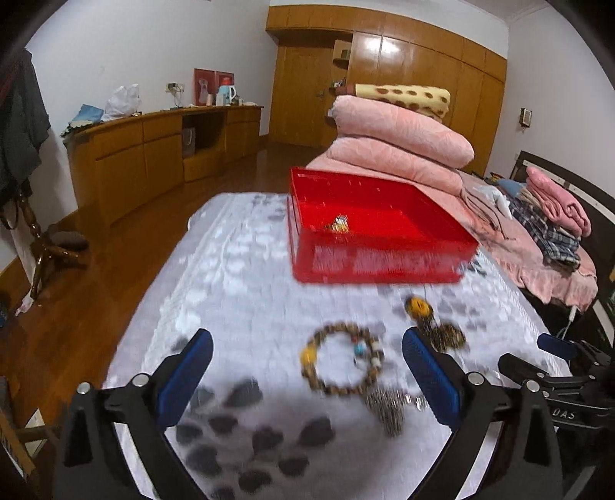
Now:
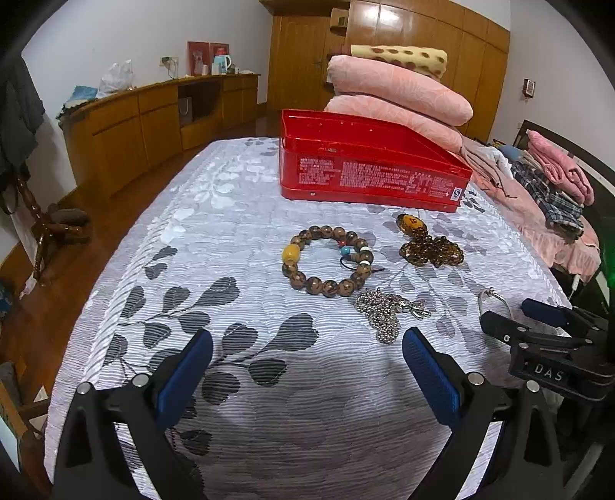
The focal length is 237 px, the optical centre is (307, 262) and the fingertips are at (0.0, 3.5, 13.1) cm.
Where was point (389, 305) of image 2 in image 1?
[396, 401]
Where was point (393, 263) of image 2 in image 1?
[401, 355]
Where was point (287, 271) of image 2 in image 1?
[306, 376]
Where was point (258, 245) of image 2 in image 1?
[275, 342]
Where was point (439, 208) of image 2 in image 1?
[444, 281]
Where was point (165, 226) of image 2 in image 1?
[178, 310]
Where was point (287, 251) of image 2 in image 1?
[305, 354]
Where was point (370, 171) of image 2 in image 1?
[382, 256]
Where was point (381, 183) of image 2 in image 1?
[391, 266]
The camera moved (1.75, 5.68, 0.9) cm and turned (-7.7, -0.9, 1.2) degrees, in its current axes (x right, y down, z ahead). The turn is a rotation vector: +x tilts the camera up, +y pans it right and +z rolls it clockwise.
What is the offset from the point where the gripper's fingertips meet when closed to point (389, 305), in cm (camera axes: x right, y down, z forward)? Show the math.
Match in image 1: (396, 401)
Lens distortion: too large to triangulate
Depth ~ 15.7 cm
Right of the camera ~ 5.7 cm
Down from the camera ~ 3.0 cm
Offset = (right, down, depth) - fingertips = (5.7, 3.0, 15.7) - (0.0, 3.5, 13.1) = (5.7, -0.5, 2.6) cm
Between the fingers? no
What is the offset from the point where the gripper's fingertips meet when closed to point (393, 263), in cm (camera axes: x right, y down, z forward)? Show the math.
Match in image 1: (401, 355)
Lens distortion: too large to triangulate
Depth ~ 19.4 cm
Right of the camera ~ 7.3 cm
Down from the camera ~ 0.1 cm
Offset = (right, down, depth) - fingertips = (7.3, 0.1, 19.4) - (0.0, 3.5, 13.1) = (7.3, -3.4, 6.3) cm
Between the fingers? no
